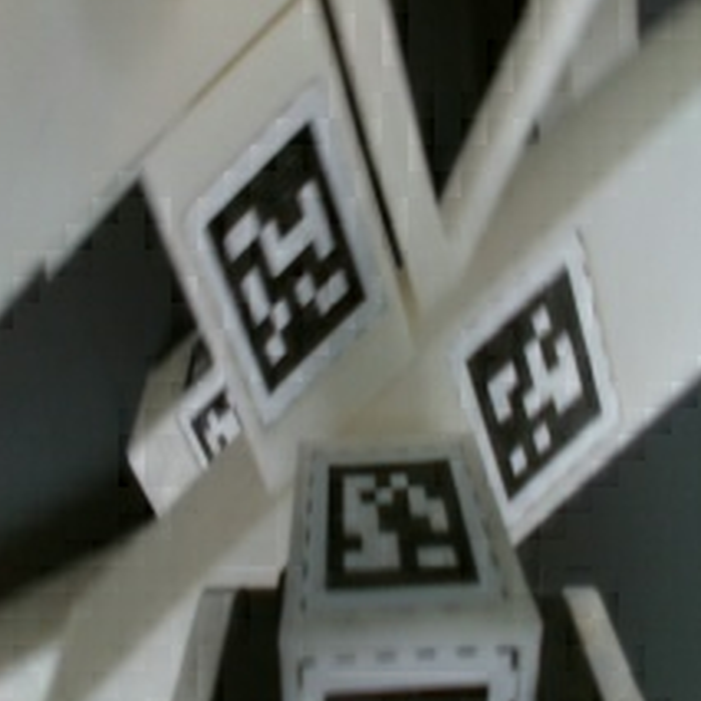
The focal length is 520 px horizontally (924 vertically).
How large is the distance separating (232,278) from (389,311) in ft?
0.09

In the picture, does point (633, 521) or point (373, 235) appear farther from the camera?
point (633, 521)

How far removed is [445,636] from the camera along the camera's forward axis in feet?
0.20

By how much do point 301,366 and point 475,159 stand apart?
0.134ft

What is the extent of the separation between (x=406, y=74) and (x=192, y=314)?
3.57 inches

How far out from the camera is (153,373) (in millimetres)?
192

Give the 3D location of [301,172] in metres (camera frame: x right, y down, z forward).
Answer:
(-0.008, -0.017, 0.088)

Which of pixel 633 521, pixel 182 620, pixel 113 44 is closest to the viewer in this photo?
pixel 113 44

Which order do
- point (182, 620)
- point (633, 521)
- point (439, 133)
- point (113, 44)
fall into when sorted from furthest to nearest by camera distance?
point (633, 521), point (439, 133), point (182, 620), point (113, 44)

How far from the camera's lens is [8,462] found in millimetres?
199

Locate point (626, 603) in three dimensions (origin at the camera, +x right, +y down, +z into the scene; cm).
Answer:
(12.3, 6.3, 23.0)

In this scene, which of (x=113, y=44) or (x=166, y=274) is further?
(x=166, y=274)

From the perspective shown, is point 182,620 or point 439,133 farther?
point 439,133

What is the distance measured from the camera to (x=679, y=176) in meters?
0.09

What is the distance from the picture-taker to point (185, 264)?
0.293ft

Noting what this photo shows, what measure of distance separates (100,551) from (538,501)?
176 millimetres

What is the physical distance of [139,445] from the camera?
16.8 cm

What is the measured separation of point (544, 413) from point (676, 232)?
0.096ft

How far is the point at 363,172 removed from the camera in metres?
0.09

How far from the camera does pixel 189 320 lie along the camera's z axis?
19.2cm

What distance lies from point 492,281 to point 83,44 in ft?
0.23

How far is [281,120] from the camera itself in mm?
86

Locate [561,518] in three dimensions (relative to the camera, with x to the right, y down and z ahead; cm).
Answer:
(8.8, 4.0, 21.7)
